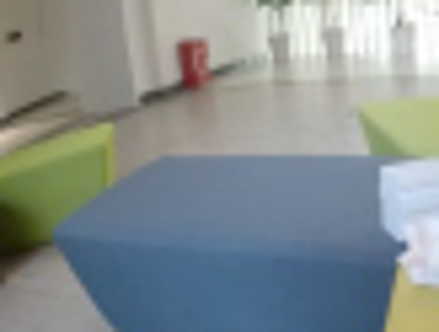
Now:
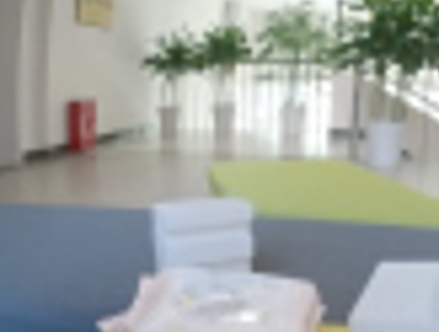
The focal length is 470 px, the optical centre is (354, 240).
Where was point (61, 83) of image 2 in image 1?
[168, 26]
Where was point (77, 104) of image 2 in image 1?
[187, 44]
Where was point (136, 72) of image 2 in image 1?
[242, 6]
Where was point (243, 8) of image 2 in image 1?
out of view
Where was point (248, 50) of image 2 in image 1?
out of view
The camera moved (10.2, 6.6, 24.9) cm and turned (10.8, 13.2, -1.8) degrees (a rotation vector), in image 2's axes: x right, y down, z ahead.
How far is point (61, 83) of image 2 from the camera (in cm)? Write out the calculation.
In image 1: (168, 26)
Lens distortion: too large to triangulate
Estimated depth ≈ 417.6 cm
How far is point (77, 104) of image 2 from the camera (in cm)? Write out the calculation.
In image 1: (187, 44)
Lens distortion: too large to triangulate
Estimated depth ≈ 434.7 cm
